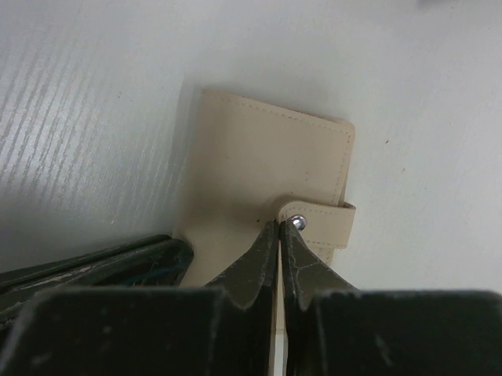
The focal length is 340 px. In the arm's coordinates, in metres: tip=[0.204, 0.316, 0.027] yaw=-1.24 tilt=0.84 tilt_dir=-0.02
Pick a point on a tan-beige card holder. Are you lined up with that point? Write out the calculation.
Tan-beige card holder: at (271, 152)
Going straight down, the gripper lands at: (264, 218)
Offset right in the image: about -0.002 m
Offset up in the image: about 0.032 m
Image right, in the arm's axes = (cos(yaw), sin(yaw)) = (cos(-1.24), sin(-1.24)) = (0.325, -0.946)
Image up, in the arm's axes = (-sin(yaw), cos(yaw)) = (0.946, 0.325)
Move = offset right * image right + offset up * image up = -0.002 * (0.325, -0.946) + 0.032 * (0.946, 0.325) = (0.030, 0.012) m
Goal = tip + move = (0.204, 0.316) + (0.030, 0.012) = (0.234, 0.328) m
Length of the move = sqrt(0.030^2 + 0.012^2) = 0.032 m
Lined up (within 0.02 m)? 0.032 >= 0.02, so no
